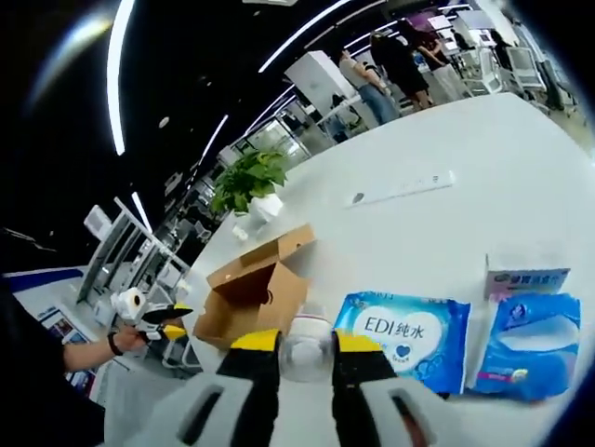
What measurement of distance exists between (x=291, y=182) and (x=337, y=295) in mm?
856

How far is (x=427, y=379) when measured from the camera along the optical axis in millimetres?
126

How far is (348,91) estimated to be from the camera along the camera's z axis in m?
4.049

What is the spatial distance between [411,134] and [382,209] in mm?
390

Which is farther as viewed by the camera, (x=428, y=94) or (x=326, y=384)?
(x=428, y=94)

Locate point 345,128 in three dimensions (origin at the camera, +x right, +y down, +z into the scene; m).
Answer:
(0.847, -2.404, 3.686)

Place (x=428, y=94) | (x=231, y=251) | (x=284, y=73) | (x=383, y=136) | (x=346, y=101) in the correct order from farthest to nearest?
(x=284, y=73) > (x=346, y=101) > (x=428, y=94) > (x=231, y=251) > (x=383, y=136)

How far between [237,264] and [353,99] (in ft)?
11.693

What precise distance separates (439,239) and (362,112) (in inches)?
128.37

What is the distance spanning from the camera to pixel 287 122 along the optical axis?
209.21 inches

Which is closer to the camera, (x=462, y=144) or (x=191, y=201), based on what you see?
(x=462, y=144)

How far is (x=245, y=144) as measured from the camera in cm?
536.2

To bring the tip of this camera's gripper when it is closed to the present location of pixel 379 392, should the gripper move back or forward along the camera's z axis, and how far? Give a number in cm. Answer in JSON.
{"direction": "back", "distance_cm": 8.0}

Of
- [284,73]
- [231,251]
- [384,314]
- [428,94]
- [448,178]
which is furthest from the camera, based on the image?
[284,73]

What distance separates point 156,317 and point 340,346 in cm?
45.7

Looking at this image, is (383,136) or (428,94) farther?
(428,94)

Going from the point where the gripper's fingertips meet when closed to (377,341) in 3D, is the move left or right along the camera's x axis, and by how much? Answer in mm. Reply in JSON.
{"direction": "right", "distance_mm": 71}

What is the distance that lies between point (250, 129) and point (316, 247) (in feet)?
19.849

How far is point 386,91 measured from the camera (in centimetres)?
194.8

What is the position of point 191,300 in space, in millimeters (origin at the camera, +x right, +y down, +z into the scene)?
(-615, 327, 892)

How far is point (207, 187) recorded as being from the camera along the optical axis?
5267 mm

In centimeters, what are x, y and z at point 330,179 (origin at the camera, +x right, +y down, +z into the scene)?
(9.3, -22.9, 71.7)

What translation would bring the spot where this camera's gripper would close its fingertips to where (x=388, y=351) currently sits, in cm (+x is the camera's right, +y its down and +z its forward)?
(7.9, 6.7, 4.9)

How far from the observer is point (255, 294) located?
46.9cm

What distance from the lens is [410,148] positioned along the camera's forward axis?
1.604 feet

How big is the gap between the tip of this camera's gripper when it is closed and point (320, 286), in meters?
0.251

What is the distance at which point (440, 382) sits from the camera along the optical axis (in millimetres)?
114
